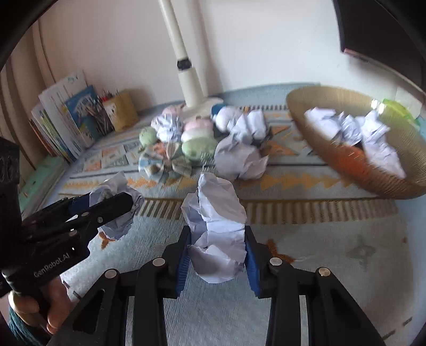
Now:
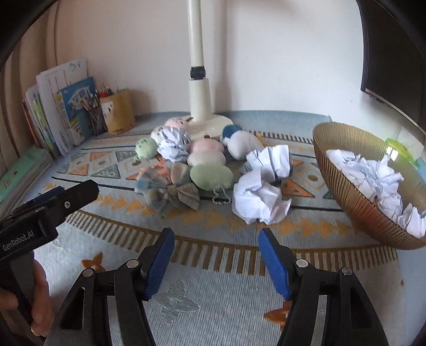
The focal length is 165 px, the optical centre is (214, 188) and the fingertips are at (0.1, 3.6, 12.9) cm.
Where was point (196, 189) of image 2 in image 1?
[188, 160]
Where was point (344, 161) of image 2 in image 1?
[320, 119]
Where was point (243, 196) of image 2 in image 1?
[218, 156]
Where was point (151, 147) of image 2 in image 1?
[151, 134]
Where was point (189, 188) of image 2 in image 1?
[182, 160]
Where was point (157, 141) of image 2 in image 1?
[156, 128]
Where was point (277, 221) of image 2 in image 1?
[255, 175]
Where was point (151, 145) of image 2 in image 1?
[151, 133]
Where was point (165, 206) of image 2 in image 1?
[162, 176]
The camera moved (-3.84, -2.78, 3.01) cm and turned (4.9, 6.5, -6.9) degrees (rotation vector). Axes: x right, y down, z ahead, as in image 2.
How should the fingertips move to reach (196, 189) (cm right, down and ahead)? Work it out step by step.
In image 1: (188, 160)
Lens distortion: small
Corrected for the turn = (188, 160) rotated by (-4.9, -6.5, 6.9) degrees = (172, 170)
Shift in x = 172 − 196 = -24 px
Pixels from centre = 172 − 214 = -42 px
Depth = (focal length × move right − pixels from centre × move ahead) / shift = (165 × (-3.84) − (-42) × 3.01) / (-24) = (-633.6 − (-126.42)) / (-24) = -507.18 / (-24) = 21.1 cm
Right of the camera = (x − centre x) × depth / focal length = (196 − 214) × 21.1 / 165 = -2.3 cm
Down from the camera = (y − centre y) × depth / focal length = (189 − 188) × 21.1 / 165 = 0.1 cm
Offset = (right, down, depth) − fingertips = (-2.3, 0.1, 21.1) − (0.1, 3.6, 12.9) = (-2.4, -3.5, 8.2) cm
Would closing now pinch that exact spot? no
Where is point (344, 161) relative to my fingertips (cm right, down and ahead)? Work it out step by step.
In image 1: (320, 119)
Lens distortion: too large to triangulate
Estimated depth ≈ 16.9 cm
Right of the camera ≈ 17.5 cm
Down from the camera ≈ -3.6 cm
Offset = (right, down, depth) − fingertips = (17.5, -3.6, 16.9) − (0.1, 3.6, 12.9) = (17.4, -7.2, 4.0) cm
Would closing now pinch that exact spot? no
